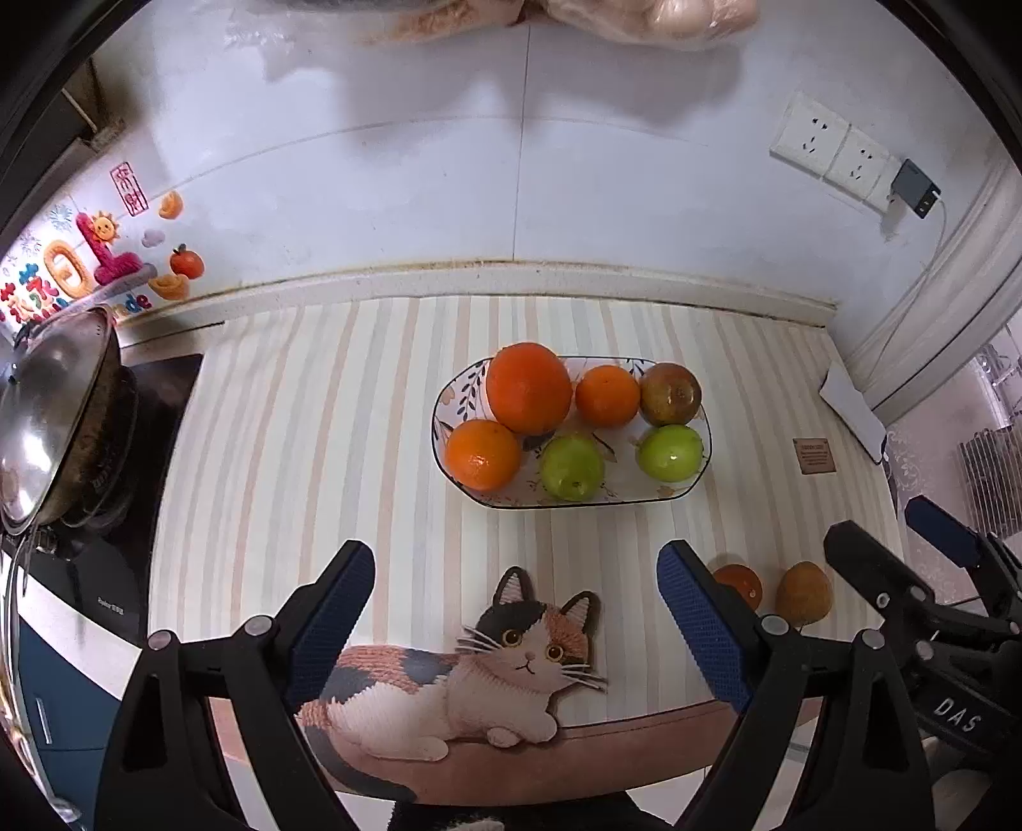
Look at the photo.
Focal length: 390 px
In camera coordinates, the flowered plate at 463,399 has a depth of 38.9 cm.
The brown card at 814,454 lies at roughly 39.9 cm from the camera.
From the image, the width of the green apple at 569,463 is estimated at 5.4 cm.
